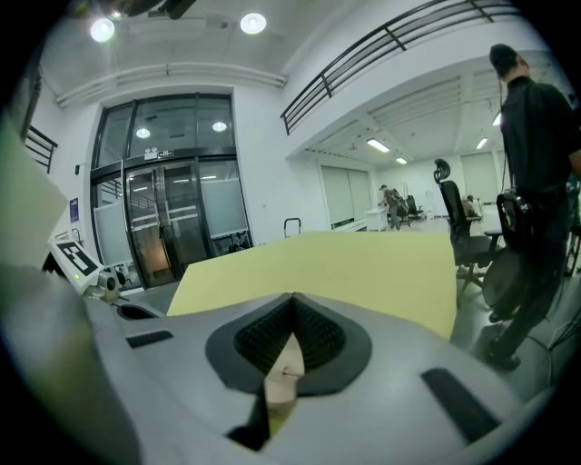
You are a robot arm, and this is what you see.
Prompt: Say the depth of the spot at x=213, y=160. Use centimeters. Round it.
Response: 277 centimeters

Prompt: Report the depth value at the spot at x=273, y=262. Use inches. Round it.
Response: 23 inches

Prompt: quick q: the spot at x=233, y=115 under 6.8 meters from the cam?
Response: Yes

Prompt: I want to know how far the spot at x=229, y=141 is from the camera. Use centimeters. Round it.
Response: 298 centimeters

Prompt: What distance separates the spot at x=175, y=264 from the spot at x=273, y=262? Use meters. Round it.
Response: 3.05 meters

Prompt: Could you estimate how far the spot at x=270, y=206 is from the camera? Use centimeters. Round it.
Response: 319 centimeters

